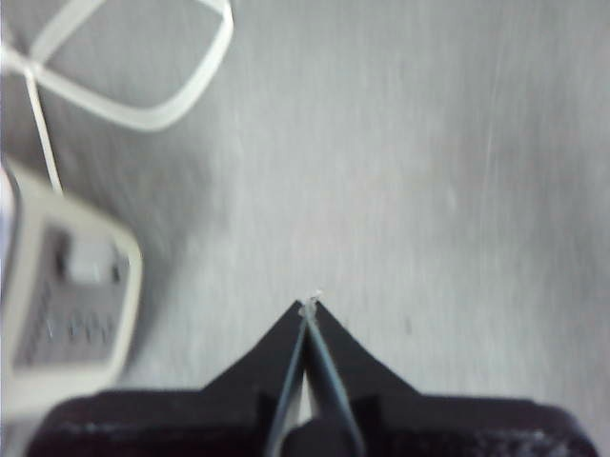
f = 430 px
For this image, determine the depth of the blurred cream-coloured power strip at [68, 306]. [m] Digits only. 0.273
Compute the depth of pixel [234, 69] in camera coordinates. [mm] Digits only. 448
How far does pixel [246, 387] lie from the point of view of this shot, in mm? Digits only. 81
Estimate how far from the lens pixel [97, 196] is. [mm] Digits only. 419
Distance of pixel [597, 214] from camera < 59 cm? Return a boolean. true
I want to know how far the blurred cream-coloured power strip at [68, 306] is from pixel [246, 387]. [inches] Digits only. 9.4
